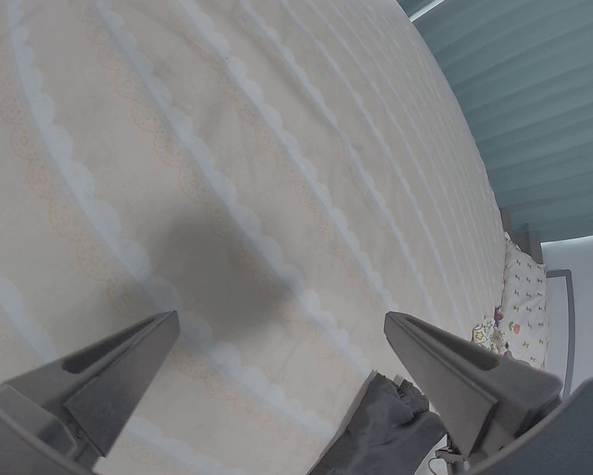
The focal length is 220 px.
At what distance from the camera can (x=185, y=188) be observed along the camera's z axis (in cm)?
13.2

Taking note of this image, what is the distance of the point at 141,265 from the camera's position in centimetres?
11.4

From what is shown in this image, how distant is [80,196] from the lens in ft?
0.30

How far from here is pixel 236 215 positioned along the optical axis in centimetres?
15.2

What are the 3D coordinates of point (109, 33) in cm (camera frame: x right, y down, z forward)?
(-13.9, -14.8, 9.0)

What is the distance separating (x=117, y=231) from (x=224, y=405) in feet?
0.45

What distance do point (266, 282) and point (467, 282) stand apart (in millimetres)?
556

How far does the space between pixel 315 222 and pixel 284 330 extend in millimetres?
92

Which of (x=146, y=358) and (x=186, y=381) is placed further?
(x=186, y=381)

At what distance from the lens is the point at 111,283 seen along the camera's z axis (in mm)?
103

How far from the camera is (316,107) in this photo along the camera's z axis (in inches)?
8.27

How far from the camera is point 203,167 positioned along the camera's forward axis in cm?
13.9

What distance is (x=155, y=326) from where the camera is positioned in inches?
2.99

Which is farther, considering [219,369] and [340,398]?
[340,398]

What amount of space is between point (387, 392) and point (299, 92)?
0.33 metres

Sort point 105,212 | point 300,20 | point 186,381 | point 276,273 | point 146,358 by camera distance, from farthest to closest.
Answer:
point 300,20 > point 276,273 > point 186,381 > point 105,212 > point 146,358

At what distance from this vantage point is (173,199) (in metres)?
0.13

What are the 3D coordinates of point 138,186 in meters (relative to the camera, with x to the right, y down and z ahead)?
(-0.095, -0.029, 0.114)

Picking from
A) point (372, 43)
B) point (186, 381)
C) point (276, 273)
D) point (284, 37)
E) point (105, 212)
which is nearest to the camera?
point (105, 212)

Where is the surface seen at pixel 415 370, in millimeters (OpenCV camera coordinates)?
(45, 51, 75)

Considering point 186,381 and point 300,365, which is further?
point 300,365

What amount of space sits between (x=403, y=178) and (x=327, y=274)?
0.668 feet

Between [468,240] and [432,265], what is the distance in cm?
28.1
